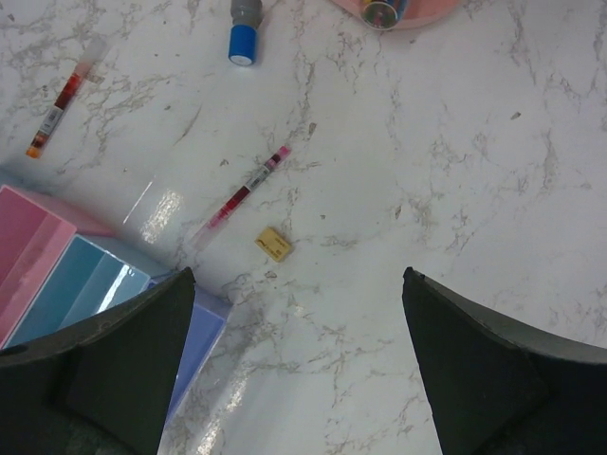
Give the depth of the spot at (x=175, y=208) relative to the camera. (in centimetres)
39 centimetres

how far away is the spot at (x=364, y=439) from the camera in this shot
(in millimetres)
382 millimetres

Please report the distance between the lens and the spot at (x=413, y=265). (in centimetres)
40 centimetres

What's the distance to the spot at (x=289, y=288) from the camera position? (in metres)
0.39 metres

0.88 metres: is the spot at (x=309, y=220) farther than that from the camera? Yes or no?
No

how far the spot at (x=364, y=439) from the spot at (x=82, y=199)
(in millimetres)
384 millimetres

